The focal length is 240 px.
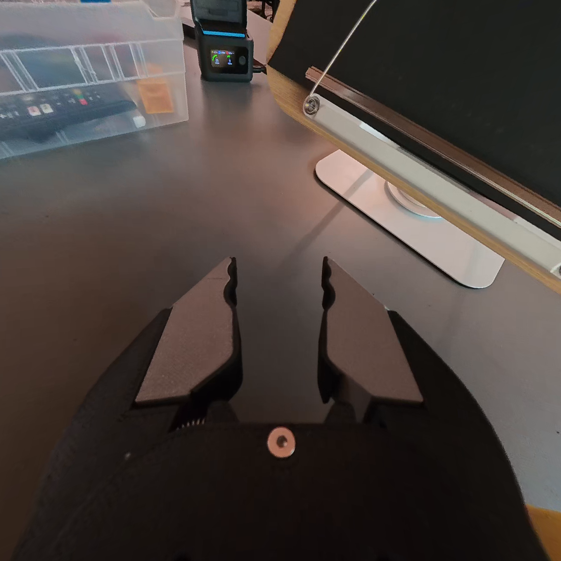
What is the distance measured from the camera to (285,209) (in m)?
0.25

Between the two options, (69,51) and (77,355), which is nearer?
(77,355)

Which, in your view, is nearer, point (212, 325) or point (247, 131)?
point (212, 325)

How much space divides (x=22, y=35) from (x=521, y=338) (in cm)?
47.3

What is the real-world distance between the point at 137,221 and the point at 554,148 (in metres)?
0.30

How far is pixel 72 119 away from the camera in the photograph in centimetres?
23.2

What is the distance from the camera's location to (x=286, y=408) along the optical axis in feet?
0.52

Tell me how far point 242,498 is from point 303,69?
0.25 meters

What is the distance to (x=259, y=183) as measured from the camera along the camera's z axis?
262 millimetres

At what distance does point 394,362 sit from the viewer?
72 millimetres

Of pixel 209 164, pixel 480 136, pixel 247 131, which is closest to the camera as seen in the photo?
pixel 480 136

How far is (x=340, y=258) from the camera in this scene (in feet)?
0.74

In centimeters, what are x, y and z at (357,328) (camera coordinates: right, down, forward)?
(2.7, 1.7, 8.3)

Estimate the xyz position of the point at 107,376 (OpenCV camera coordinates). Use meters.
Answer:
(-0.049, 0.027, 0.067)

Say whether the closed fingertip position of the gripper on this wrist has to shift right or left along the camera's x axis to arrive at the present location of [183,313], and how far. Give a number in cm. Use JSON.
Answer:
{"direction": "left", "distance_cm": 3.6}

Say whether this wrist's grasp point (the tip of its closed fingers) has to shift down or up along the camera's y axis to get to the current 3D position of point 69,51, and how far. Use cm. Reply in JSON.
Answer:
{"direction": "up", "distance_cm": 17.5}

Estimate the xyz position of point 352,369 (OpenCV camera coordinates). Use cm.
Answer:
(2.1, 2.6, 6.9)

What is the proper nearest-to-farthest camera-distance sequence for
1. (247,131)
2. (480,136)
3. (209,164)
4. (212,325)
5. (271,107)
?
1. (212,325)
2. (480,136)
3. (209,164)
4. (247,131)
5. (271,107)

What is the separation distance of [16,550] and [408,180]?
27.7 centimetres

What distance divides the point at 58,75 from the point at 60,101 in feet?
0.07

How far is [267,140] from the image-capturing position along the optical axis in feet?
0.99

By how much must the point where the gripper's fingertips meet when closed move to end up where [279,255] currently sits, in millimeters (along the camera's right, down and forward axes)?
(-1, -9, 65)

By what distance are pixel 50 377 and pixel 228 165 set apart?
0.795 feet

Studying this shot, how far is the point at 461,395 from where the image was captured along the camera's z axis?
63 mm

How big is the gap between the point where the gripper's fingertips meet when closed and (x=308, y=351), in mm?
77

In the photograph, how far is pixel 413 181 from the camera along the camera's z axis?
15.4 cm

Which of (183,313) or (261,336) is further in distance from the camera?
(261,336)
